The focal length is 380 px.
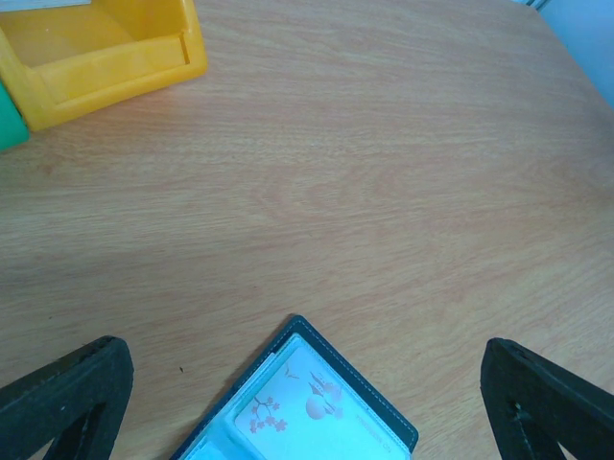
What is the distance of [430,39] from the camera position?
1.559 feet

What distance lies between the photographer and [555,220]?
1.299 ft

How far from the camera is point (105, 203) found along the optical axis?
0.22 meters

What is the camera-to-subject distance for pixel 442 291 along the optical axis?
28.8cm

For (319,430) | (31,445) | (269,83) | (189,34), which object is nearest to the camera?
(31,445)

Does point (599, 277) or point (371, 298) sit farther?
point (599, 277)

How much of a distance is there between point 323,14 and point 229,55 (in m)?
0.15

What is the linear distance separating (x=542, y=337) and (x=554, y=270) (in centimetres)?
8.1

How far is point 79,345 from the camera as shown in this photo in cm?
18.1

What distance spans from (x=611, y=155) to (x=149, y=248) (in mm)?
625

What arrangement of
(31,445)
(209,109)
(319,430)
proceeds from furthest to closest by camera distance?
(209,109) → (319,430) → (31,445)

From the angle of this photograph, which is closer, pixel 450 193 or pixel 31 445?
pixel 31 445

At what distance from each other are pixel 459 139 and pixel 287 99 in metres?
0.19

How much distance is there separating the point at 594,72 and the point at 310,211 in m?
0.69

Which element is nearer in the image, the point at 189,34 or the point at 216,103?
the point at 189,34

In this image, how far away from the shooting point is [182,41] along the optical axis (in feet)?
0.79

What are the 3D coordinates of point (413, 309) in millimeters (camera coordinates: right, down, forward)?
(78, 59, 270)

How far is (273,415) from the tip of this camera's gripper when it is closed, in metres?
0.12

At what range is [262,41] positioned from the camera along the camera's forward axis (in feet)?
1.12

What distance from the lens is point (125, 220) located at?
21.8cm

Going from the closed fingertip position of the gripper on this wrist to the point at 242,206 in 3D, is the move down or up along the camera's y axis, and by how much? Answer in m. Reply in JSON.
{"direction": "up", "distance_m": 0.048}

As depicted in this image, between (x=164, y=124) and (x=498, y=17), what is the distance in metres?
0.60

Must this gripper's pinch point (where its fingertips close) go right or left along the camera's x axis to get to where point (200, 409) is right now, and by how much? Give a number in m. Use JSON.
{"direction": "left", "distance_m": 0.053}

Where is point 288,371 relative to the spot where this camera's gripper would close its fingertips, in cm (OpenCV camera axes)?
(-0.9, 4.6, 11.1)

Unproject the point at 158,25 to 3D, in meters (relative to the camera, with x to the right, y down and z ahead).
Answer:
(-0.099, -0.137, 0.253)

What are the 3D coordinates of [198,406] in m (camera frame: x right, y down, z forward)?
(-0.054, 0.091, 0.189)

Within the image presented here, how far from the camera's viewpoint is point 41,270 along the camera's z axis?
0.19 meters
